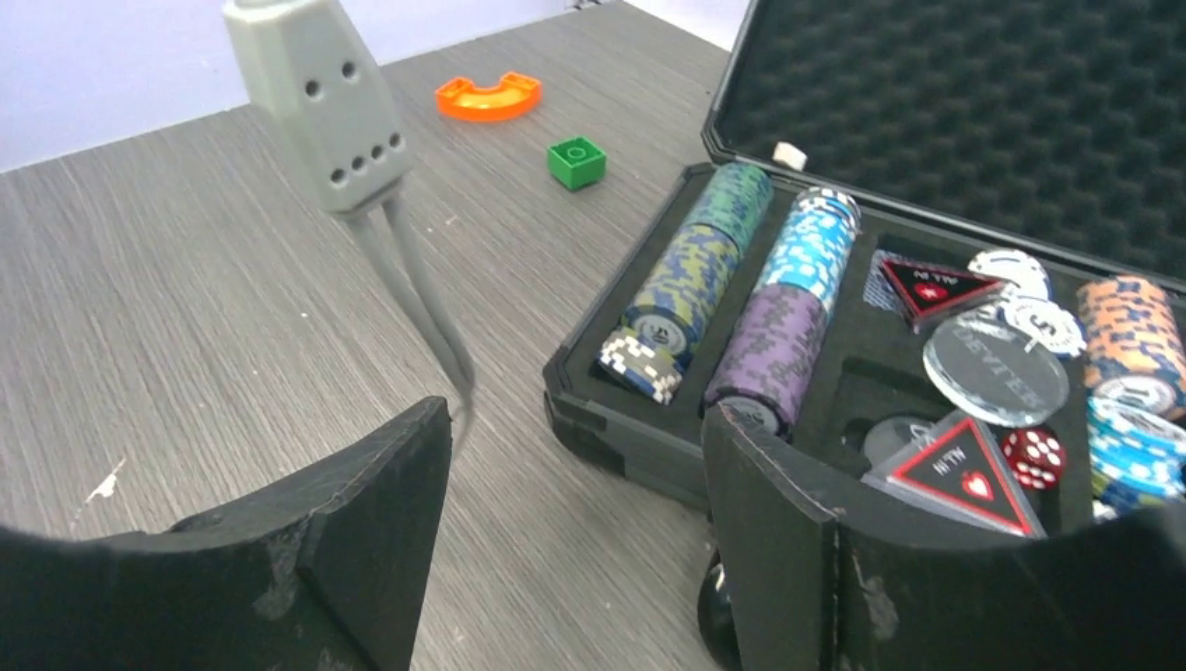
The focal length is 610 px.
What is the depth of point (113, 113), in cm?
52.9
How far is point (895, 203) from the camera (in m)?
0.355
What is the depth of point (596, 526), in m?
0.278
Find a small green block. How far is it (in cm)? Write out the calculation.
Position in the image: (574, 157)
Endpoints: (551, 172), (603, 152)
Span in pixels = sqrt((603 - 551)^2 + (172 - 152)^2) = 56 px
Actual span ≈ 4.1 cm
Depth = focal length * actual span / span in pixels = 610 * 4.1 / 56 = 44.7 cm
